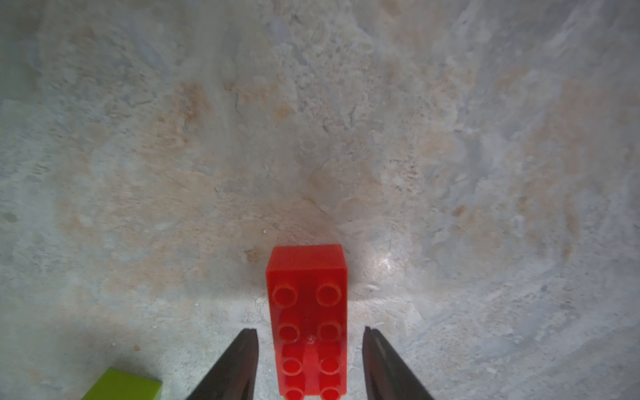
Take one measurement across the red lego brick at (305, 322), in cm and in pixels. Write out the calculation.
Real size ≈ 3.0 cm
Edges: (271, 322), (346, 322)
Size in the image = 346 - 271 = 75 px
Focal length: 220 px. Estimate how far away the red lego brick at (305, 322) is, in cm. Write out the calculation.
Distance from the camera = focal length * real size / size in the image = 220 * 3.0 / 75 = 8.8 cm
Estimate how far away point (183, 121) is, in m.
0.08
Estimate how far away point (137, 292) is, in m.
0.10
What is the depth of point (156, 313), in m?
0.11
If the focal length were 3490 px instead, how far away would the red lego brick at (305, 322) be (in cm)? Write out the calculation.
Distance from the camera = focal length * real size / size in the image = 3490 * 3.0 / 75 = 139.6 cm
